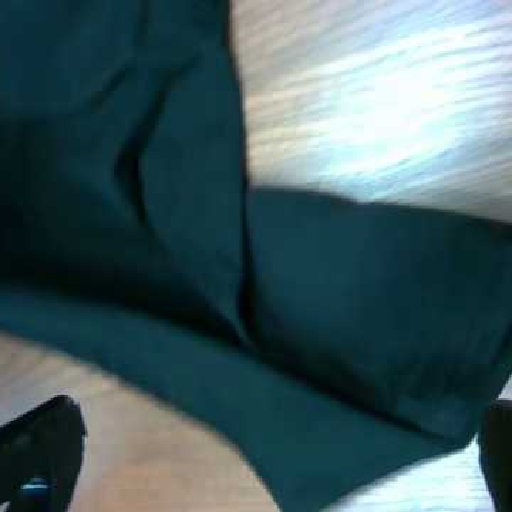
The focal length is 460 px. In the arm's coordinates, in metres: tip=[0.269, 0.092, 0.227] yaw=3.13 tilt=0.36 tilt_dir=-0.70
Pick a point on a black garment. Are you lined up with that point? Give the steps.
Black garment: pixel (315, 315)
Spot straight below the gripper: (378, 237)
Error right in the picture ≈ -0.042 m
Error up in the picture ≈ -0.059 m
Picture right, in the arm's axes = (cos(yaw), sin(yaw)) = (cos(3.13), sin(3.13)) = (-1.000, 0.012)
Picture up, in the arm's axes = (-sin(yaw), cos(yaw)) = (-0.012, -1.000)
Move = error right × picture right + error up × picture up = -0.042 × (-1.000, 0.012) + (-0.059) × (-0.012, -1.000) = (0.043, 0.058) m
Goal = tip + move = (0.269, 0.092) + (0.043, 0.058) = (0.312, 0.150) m
Length of the move = √(0.043² + 0.058²) = 0.072 m
Lined up (within 0.02 m)? 0.072 ≥ 0.02, so no
